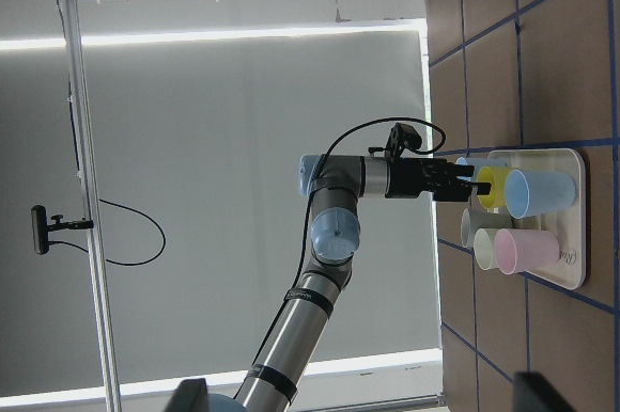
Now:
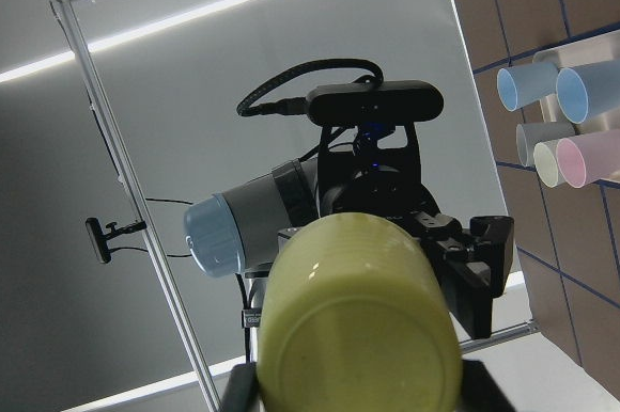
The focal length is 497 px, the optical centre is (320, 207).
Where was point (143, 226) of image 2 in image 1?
[90, 226]
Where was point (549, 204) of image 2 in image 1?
[479, 286]
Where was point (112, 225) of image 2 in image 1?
[58, 218]
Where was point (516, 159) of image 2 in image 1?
[458, 239]
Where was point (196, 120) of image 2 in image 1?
[163, 135]
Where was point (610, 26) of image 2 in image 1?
[557, 143]
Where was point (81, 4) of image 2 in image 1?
[86, 1]
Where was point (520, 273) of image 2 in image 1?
[439, 350]
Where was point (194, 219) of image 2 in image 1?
moved
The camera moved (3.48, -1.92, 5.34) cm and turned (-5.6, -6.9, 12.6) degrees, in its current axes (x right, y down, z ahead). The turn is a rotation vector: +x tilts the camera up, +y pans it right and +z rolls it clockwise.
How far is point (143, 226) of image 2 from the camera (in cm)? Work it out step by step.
Match in image 1: (90, 226)
Lens distortion: small
With the camera's turn undone = (90, 226) rotated by (5.6, 6.9, -12.6) degrees = (163, 219)
Disparity in x = 163 - 143 = 20 px
Pixels from centre = 163 - 320 = -157 px
Depth = (focal length * move right - pixels from centre * move ahead) / disparity = (497 * 3.48 - (-157) * 5.34) / 20 = (1729.56 - (-838.38)) / 20 = 2567.94 / 20 = 128.4 cm
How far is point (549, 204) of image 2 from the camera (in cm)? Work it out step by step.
Match in image 1: (479, 286)
Lens distortion: small
With the camera's turn undone = (479, 286) rotated by (5.6, 6.9, -12.6) degrees = (555, 195)
Disparity in y = 195 - 204 = -9 px, too small to triangulate
Depth ~ 104.1 cm
